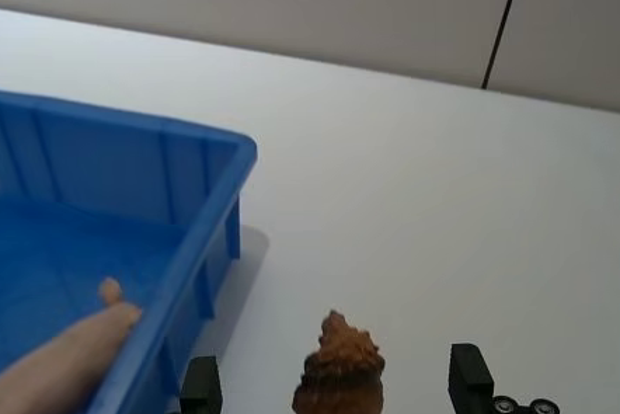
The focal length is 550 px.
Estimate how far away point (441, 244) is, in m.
0.35
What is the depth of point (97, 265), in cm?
31.0
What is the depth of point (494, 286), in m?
0.33
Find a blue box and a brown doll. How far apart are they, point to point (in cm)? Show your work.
Blue box: at (14, 199), depth ≈ 33.8 cm
Brown doll: at (338, 399), depth ≈ 19.7 cm
Gap across the image ≈ 21.0 cm
Depth gap = 33.8 - 19.7 = 14.1 cm
Total distance = sqrt(gap across the image^2 + depth gap^2) = sqrt(21.0^2 + 14.1^2) = 25.3 cm
